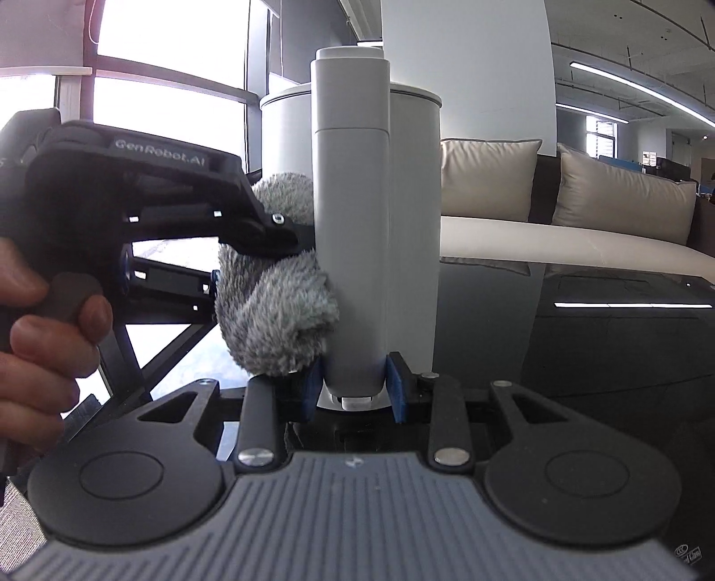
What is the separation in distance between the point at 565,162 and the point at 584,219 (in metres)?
0.277

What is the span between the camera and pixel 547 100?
1680mm

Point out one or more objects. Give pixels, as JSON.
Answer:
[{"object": "cloth", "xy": [275, 313]}, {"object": "beige sofa", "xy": [581, 233]}, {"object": "container", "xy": [416, 224]}, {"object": "glossy black table", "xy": [603, 340]}]

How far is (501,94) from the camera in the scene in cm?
170.6

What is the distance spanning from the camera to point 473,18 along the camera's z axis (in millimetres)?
1536

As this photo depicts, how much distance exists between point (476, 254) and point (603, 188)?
94.0cm

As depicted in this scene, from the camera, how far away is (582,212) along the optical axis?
1.240 metres

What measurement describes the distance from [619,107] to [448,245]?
6875 millimetres

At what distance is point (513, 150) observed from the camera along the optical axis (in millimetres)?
1244

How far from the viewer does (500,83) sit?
5.524ft

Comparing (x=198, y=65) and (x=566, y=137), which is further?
(x=566, y=137)

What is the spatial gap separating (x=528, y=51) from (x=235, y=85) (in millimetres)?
2055

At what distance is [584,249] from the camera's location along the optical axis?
35.90 inches

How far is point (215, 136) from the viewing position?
5.959ft

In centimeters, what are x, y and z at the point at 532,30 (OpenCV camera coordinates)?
(117.5, -173.9, 151.7)

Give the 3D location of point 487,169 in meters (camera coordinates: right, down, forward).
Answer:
(0.528, -0.483, 1.248)

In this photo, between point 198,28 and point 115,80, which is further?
point 198,28

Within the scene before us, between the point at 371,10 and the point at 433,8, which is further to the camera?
the point at 371,10
